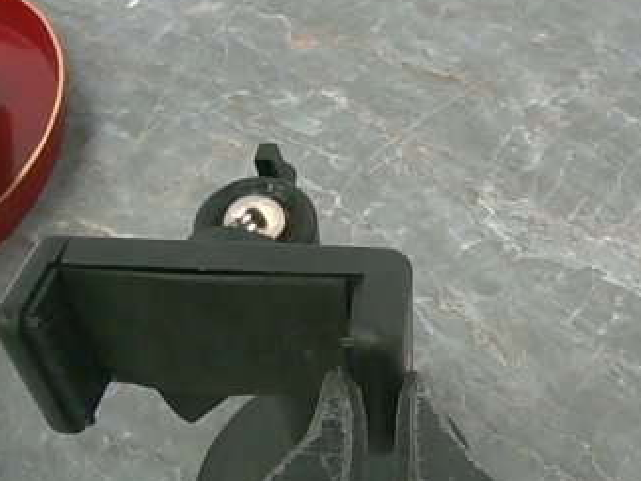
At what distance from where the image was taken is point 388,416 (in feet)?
0.392

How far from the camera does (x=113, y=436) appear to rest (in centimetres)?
33.8

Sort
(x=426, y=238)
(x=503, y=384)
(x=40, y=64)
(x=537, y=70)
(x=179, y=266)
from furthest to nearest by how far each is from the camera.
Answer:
(x=40, y=64)
(x=537, y=70)
(x=426, y=238)
(x=503, y=384)
(x=179, y=266)

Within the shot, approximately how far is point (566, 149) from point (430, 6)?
0.150 meters

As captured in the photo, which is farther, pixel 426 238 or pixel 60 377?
pixel 426 238

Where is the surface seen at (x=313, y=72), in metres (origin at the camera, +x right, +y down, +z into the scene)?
(-0.003, -0.101, 0.477)

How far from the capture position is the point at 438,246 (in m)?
0.382

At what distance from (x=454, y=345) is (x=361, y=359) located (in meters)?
0.223

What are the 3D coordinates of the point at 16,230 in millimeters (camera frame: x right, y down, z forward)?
(-158, -5, 421)

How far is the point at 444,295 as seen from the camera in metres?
0.363

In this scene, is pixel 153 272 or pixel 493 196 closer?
pixel 153 272

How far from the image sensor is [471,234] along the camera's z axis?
1.261 feet

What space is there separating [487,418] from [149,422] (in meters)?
0.146

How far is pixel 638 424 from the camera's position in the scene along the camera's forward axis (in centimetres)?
31.0

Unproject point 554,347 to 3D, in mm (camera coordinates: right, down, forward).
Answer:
(106, 48, 338)

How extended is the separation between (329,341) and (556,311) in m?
0.227

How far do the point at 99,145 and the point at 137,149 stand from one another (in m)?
0.023

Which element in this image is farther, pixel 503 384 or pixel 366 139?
pixel 366 139

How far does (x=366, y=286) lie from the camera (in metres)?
0.138

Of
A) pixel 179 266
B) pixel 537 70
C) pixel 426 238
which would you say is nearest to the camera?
pixel 179 266

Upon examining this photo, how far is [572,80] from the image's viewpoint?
447 mm

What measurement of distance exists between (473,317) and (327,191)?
0.109 meters

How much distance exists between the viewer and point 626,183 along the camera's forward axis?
0.394 meters
